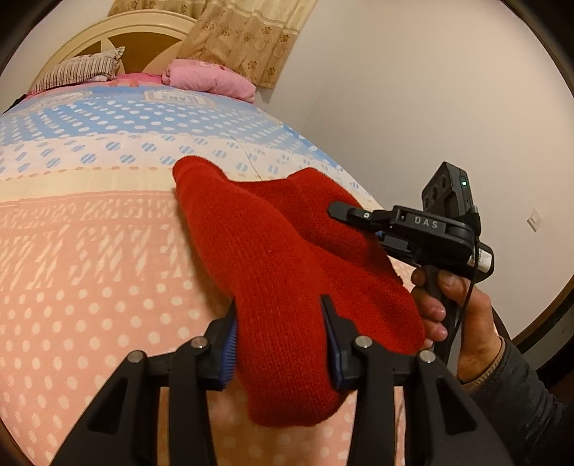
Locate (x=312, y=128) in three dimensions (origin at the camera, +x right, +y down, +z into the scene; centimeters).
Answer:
(29.1, -107.3, 179.7)

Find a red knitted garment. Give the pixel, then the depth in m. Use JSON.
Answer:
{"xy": [272, 251], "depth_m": 0.115}

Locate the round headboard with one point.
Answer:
(144, 36)

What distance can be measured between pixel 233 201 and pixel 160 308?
100 millimetres

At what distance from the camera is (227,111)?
0.725m

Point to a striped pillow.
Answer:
(79, 67)

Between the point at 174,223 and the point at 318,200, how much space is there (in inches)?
6.01

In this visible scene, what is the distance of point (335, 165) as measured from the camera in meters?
0.719

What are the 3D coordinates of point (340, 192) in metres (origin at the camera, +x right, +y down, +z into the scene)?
(0.052, -0.045, 0.181)

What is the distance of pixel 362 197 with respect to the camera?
590mm

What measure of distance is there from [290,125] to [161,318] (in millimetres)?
2138

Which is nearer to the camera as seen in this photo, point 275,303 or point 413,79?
point 275,303

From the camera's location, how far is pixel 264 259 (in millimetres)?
112

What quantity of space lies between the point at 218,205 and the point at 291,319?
0.094 m

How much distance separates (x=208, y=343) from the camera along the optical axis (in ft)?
0.251

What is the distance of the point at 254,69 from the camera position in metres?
1.296

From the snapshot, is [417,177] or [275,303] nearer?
[275,303]

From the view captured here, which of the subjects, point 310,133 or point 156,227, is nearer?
point 156,227

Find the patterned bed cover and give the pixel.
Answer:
(89, 268)

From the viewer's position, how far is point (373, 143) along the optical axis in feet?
4.274

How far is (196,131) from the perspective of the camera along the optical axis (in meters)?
0.452
